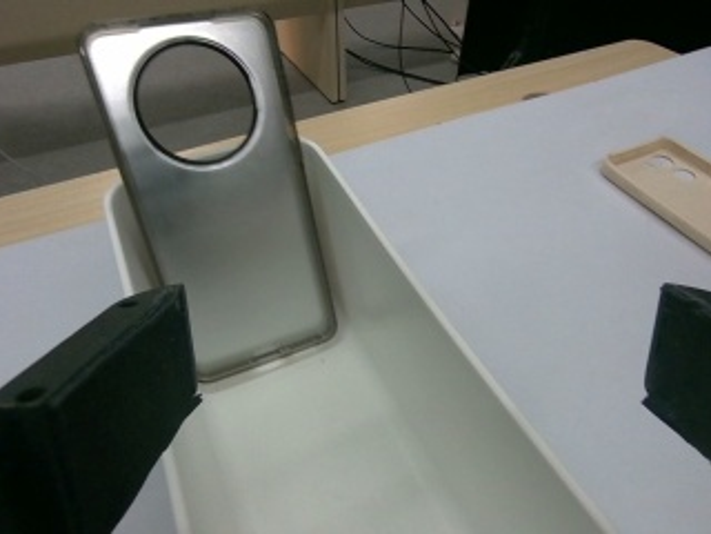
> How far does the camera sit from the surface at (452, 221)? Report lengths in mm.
It's roughly 339 millimetres from the lens.
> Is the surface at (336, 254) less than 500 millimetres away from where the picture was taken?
Yep
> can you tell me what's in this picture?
a clear greyish phone case with a big round camera hole leans inside a white bin on a table, with a beige phone case off to the right, dark gripper fingers at the sides and some cables in the background.
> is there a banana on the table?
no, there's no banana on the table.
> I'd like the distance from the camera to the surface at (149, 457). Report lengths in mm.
It's about 79 millimetres away.
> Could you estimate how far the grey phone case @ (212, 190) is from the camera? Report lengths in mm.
The camera is 226 millimetres from the grey phone case @ (212, 190).
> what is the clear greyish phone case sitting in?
it's standing up inside a white open bin, leaning at one end.
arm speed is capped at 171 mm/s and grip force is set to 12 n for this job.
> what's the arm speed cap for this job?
171 mm/s
